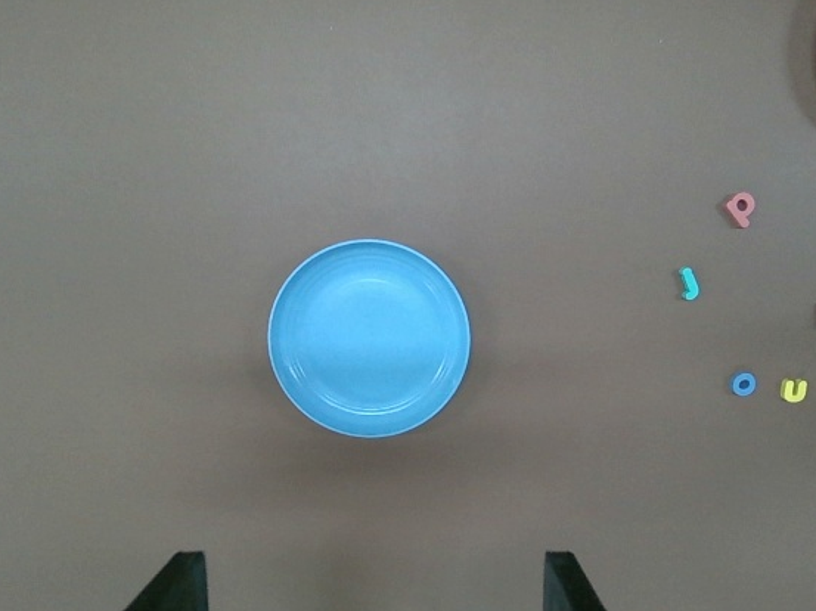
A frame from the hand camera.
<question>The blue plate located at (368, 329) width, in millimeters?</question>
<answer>About 197 millimeters across.</answer>
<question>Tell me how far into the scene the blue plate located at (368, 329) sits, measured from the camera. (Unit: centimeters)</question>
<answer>That's 57.7 centimeters.</answer>
